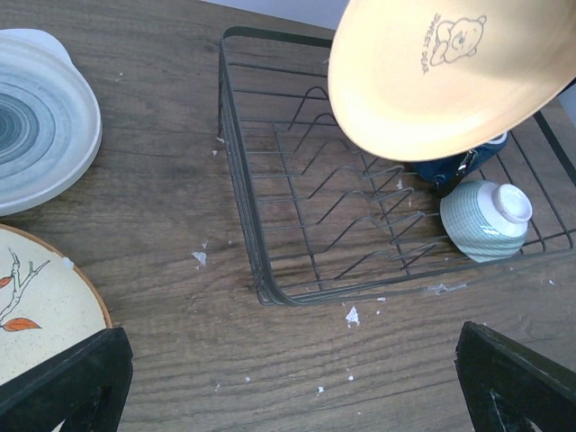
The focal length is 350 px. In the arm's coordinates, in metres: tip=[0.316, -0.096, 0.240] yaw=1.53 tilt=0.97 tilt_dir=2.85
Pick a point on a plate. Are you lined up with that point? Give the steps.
Plate: at (50, 121)
Spot straight below the gripper: (197, 387)
Offset right in the picture ~ -0.163 m
Offset up in the picture ~ 0.221 m
Picture right, in the arm's axes = (cos(yaw), sin(yaw)) = (cos(1.53), sin(1.53)) = (0.041, 0.999)
Picture up, in the arm's axes = (-sin(yaw), cos(yaw)) = (-0.999, 0.041)
Move = offset right * picture right + offset up * picture up = -0.163 * (0.041, 0.999) + 0.221 * (-0.999, 0.041) = (-0.227, -0.154) m
Target = tip + move = (0.316, -0.096) + (-0.227, -0.154) = (0.089, -0.250) m
Length of the move = sqrt((-0.227)**2 + (-0.154)**2) = 0.274 m
Lined up (within 0.02 m)? 0.274 >= 0.02, so no
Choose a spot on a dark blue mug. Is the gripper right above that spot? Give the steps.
Dark blue mug: at (445, 173)
Spot straight below the gripper: (197, 387)
Offset right in the picture ~ 0.263 m
Offset up in the picture ~ 0.239 m
Picture right, in the arm's axes = (cos(yaw), sin(yaw)) = (cos(1.53), sin(1.53)) = (0.041, 0.999)
Picture up, in the arm's axes = (-sin(yaw), cos(yaw)) = (-0.999, 0.041)
Move = offset right * picture right + offset up * picture up = 0.263 * (0.041, 0.999) + 0.239 * (-0.999, 0.041) = (-0.228, 0.273) m
Target = tip + move = (0.316, -0.096) + (-0.228, 0.273) = (0.088, 0.177) m
Length of the move = sqrt((-0.228)**2 + 0.273**2) = 0.356 m
Lined up (within 0.02 m)? 0.356 >= 0.02, so no
